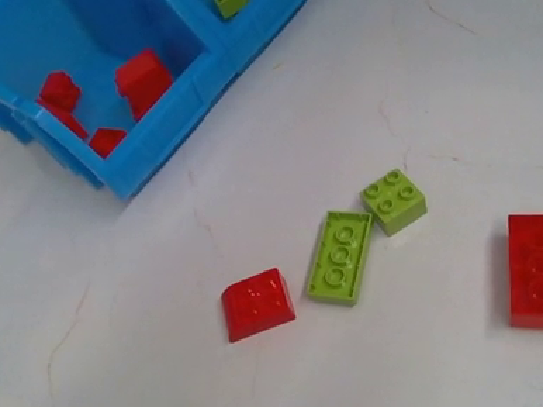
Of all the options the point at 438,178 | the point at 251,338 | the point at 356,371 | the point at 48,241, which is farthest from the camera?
the point at 48,241

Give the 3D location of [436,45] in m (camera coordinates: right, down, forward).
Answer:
(0.135, -0.129, 0.459)

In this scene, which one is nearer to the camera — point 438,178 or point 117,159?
point 438,178

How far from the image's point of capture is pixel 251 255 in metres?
0.40

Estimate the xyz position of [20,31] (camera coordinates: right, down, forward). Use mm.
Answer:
(-249, -170, 540)

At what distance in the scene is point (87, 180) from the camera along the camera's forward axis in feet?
1.55

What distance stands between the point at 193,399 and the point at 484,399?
176 mm

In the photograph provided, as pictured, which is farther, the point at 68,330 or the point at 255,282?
the point at 68,330

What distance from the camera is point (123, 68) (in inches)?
19.21

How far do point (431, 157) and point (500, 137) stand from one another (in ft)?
0.16

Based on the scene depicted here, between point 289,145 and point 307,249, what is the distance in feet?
0.33

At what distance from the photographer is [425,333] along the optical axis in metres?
0.33

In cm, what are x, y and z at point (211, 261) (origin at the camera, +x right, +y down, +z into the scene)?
(-4.5, 4.3, 41.0)

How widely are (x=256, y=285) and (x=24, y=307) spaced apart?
212mm

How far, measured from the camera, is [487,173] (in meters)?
0.38

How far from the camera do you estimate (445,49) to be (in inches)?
17.86

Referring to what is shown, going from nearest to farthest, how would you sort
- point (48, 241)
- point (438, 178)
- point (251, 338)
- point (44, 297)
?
point (251, 338) < point (438, 178) < point (44, 297) < point (48, 241)

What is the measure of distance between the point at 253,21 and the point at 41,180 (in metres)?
0.25

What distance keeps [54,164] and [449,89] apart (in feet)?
1.21

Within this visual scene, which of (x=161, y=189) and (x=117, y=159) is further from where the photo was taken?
(x=161, y=189)

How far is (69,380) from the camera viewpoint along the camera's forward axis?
0.39 metres

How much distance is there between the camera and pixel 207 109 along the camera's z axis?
0.51 metres

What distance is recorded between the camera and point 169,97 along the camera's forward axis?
0.45 meters
